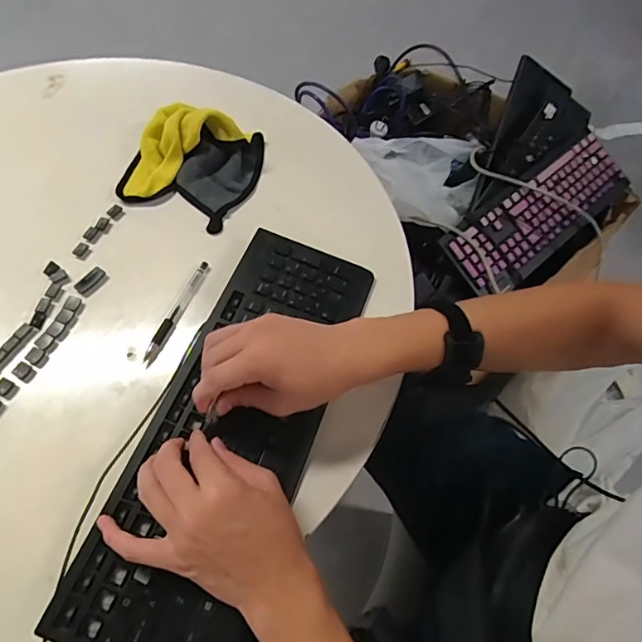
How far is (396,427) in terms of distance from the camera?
67.1 cm

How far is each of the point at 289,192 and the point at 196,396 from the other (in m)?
0.313

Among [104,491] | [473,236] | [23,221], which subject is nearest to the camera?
[104,491]

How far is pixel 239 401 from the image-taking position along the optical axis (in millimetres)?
427

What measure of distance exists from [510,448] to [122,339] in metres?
0.502

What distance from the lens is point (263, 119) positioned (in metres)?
0.650

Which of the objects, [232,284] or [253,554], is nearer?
[253,554]

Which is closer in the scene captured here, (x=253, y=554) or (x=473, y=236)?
(x=253, y=554)

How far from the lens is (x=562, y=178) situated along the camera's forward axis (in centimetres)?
91.7

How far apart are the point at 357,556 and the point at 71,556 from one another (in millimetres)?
881

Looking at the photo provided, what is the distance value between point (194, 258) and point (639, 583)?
497mm

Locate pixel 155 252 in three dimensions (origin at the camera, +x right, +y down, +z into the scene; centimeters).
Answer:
(-19.2, -7.9, 56.4)

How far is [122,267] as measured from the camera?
0.548 meters

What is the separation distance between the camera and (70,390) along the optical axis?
1.561ft

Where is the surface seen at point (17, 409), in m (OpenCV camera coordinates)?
(-0.292, 0.085, 0.463)

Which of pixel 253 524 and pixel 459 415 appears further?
pixel 459 415

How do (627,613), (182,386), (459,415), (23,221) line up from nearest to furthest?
1. (627,613)
2. (182,386)
3. (23,221)
4. (459,415)

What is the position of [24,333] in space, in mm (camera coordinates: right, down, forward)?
(-306, 13, 499)

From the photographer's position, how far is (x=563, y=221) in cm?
89.6

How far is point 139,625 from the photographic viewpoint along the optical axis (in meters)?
0.369

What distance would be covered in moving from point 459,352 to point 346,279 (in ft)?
0.519

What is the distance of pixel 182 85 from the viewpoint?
68.9cm

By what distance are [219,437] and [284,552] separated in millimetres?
117
